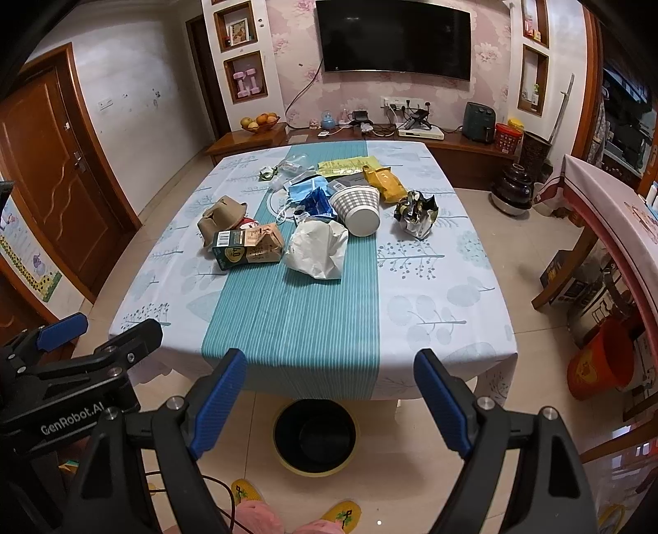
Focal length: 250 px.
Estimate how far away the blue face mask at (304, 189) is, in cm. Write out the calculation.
True span ≈ 8.2 cm
Endpoints: (288, 194), (328, 184)
Span in the image = √((328 - 288)² + (194 - 184)²) = 41 px
Distance from the camera = focal length · true span / span in the image = 250 · 8.2 / 41 = 50.0 cm
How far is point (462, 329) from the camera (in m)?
0.279
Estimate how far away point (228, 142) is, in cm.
142.6
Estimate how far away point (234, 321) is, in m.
0.321
